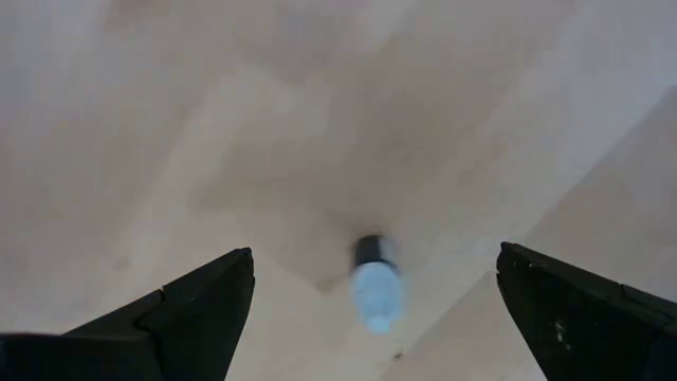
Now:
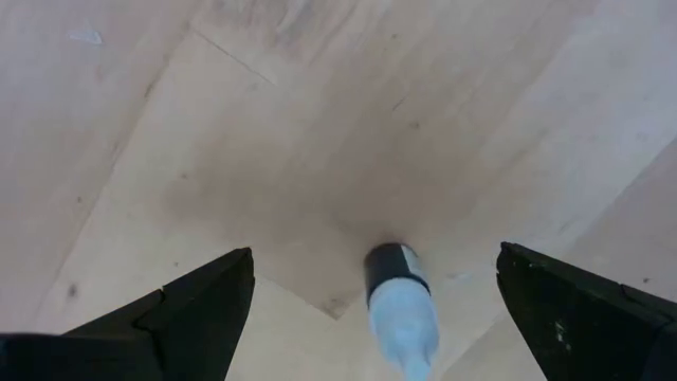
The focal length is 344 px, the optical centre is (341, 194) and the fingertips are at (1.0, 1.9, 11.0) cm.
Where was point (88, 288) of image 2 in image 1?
[135, 264]
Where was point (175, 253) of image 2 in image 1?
[202, 237]
